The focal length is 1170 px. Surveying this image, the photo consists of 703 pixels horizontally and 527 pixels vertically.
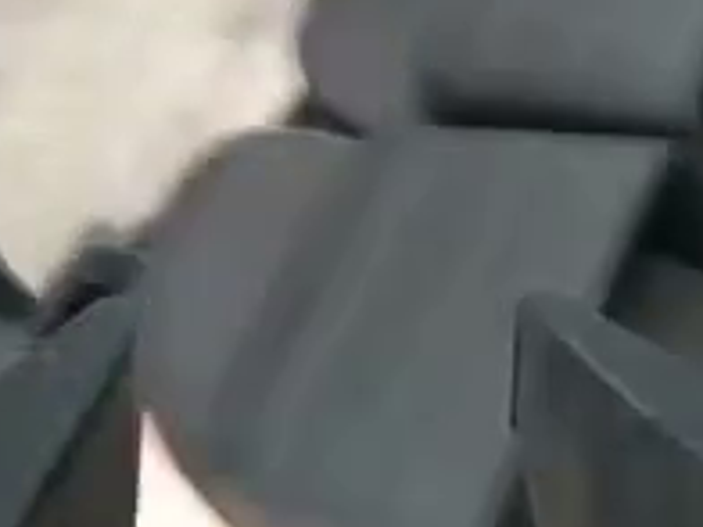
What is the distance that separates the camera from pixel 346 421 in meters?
0.260

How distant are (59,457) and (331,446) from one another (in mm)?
191

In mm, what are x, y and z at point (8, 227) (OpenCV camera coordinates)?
(-451, -47, 1487)

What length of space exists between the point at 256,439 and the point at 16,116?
1446mm

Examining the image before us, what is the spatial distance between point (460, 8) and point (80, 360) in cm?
24.0

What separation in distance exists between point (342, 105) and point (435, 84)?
0.044m

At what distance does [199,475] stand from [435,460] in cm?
6.9

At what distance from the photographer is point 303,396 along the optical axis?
26.8 cm

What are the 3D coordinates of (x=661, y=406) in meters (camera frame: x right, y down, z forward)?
(0.021, 0.010, 0.085)

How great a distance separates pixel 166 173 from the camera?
146.1 cm

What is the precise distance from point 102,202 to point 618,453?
1.420 m

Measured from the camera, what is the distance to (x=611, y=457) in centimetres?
8.9

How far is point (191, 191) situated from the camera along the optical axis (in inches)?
12.97

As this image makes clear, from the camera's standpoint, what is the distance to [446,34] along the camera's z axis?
31.1cm

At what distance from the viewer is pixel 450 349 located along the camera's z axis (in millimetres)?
255

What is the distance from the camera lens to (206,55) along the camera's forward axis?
5.170 feet

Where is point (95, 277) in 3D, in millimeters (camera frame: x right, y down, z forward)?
(-76, 4, 338)

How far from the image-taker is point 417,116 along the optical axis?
0.313m
